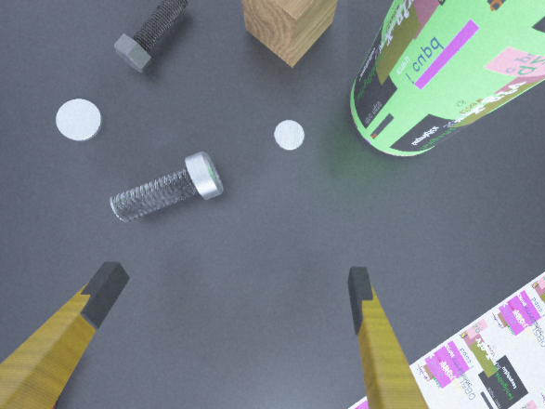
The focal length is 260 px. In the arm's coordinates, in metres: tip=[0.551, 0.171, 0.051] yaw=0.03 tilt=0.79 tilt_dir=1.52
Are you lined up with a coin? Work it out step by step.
Coin: pixel (289, 135)
Spot straight below the gripper: (247, 264)
Gap right in the picture ~ 0.023 m
Gap up in the picture ~ 0.079 m
Picture right, in the arm's axes = (cos(yaw), sin(yaw)) = (cos(0.03), sin(0.03)) = (1.000, 0.030)
Picture up, in the arm's axes = (-sin(yaw), cos(yaw)) = (-0.030, 1.000)
Move = gap right * picture right + gap up * picture up = 0.023 * (1.000, 0.030) + 0.079 * (-0.030, 1.000) = (0.021, 0.080) m
Goal = tip + move = (0.551, 0.171) + (0.021, 0.080) = (0.572, 0.251) m
Length of the move = sqrt(0.021**2 + 0.080**2) = 0.083 m
Lined up (within 0.02 m)? 0.083 >= 0.02, so no
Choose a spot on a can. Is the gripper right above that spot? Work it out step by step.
Can: pixel (460, 64)
Spot straight below the gripper: (247, 264)
Gap right in the picture ~ 0.076 m
Gap up in the picture ~ 0.073 m
Picture right, in the arm's axes = (cos(yaw), sin(yaw)) = (cos(0.03), sin(0.03)) = (1.000, 0.030)
Picture up, in the arm's axes = (-sin(yaw), cos(yaw)) = (-0.030, 1.000)
Move = gap right * picture right + gap up * picture up = 0.076 * (1.000, 0.030) + 0.073 * (-0.030, 1.000) = (0.074, 0.075) m
Goal = tip + move = (0.551, 0.171) + (0.074, 0.075) = (0.625, 0.246) m
Length of the move = sqrt(0.074**2 + 0.075**2) = 0.105 m
Lined up (within 0.02 m)? 0.105 >= 0.02, so no
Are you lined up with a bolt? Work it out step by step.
Bolt: pixel (169, 189)
Spot straight below the gripper: (247, 264)
Gap right in the picture ~ -0.039 m
Gap up in the picture ~ 0.040 m
Picture right, in the arm's axes = (cos(yaw), sin(yaw)) = (cos(0.03), sin(0.03)) = (1.000, 0.030)
Picture up, in the arm's axes = (-sin(yaw), cos(yaw)) = (-0.030, 1.000)
Move = gap right * picture right + gap up * picture up = -0.039 * (1.000, 0.030) + 0.040 * (-0.030, 1.000) = (-0.040, 0.039) m
Goal = tip + move = (0.551, 0.171) + (-0.040, 0.039) = (0.511, 0.210) m
Length of the move = sqrt((-0.040)**2 + 0.039**2) = 0.056 m
Lined up (within 0.02 m)? 0.056 >= 0.02, so no
